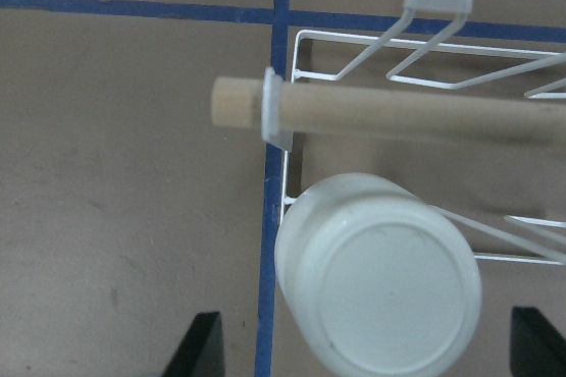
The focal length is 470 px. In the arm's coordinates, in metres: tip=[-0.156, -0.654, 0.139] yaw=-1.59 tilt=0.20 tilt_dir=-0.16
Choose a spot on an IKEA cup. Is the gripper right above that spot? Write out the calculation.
IKEA cup: at (383, 308)
Where the gripper would land: (364, 323)
Offset right in the picture: about 0.004 m
Offset up in the picture: about 0.010 m
Picture right, in the arm's axes = (cos(yaw), sin(yaw)) = (cos(-1.59), sin(-1.59)) = (-0.019, -1.000)
Picture up, in the arm's axes = (-sin(yaw), cos(yaw)) = (1.000, -0.019)
Move = offset right * picture right + offset up * picture up = 0.004 * (-0.019, -1.000) + 0.010 * (1.000, -0.019) = (0.010, -0.004) m
New position = tip + move = (-0.156, -0.654) + (0.010, -0.004) = (-0.146, -0.658) m
Length of the move = sqrt(0.010^2 + (-0.004)^2) = 0.011 m
Lined up (within 0.02 m)? 0.011 < 0.02, so yes
